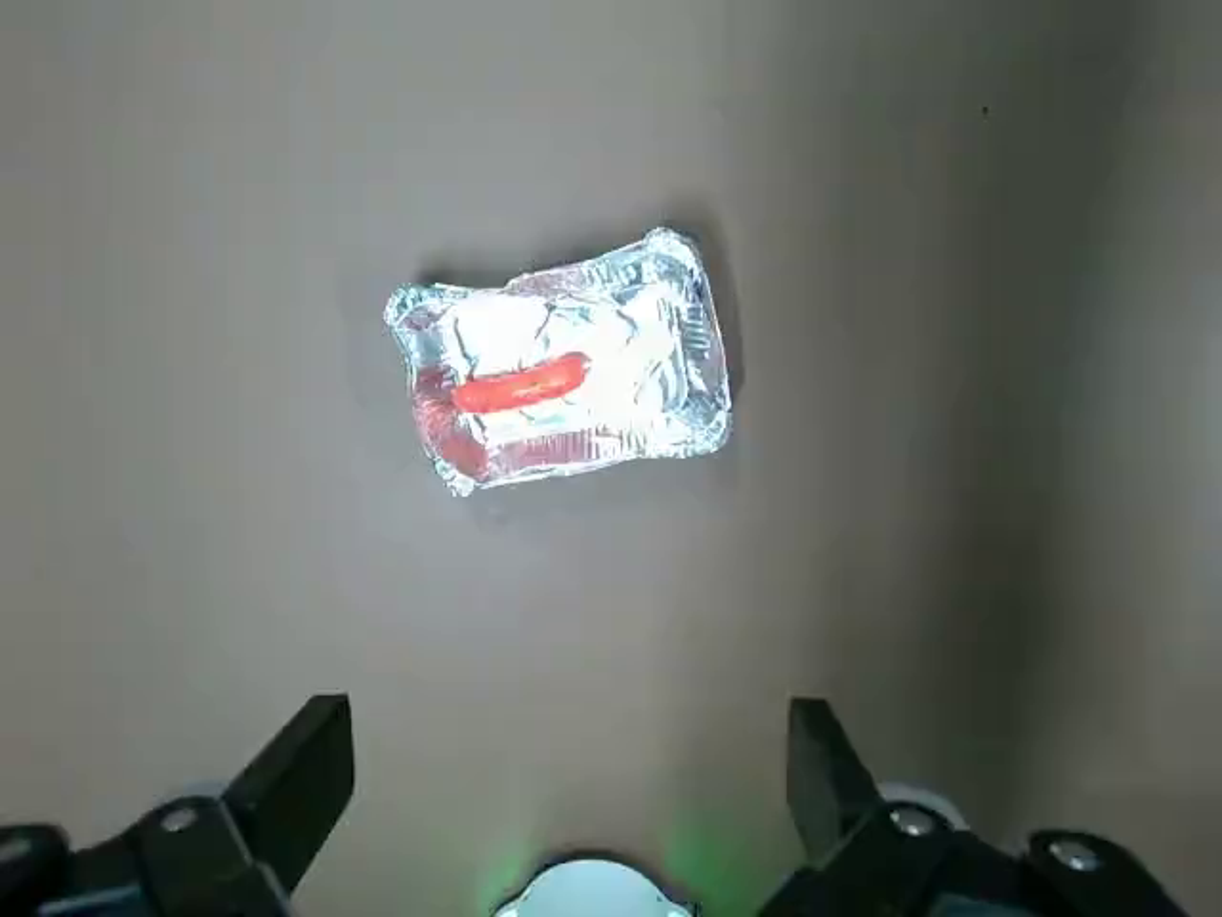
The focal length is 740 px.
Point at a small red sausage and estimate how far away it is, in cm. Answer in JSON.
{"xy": [548, 381], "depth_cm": 55.6}
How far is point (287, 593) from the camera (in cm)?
62.0
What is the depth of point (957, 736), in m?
0.642
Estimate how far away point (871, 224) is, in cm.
52.9
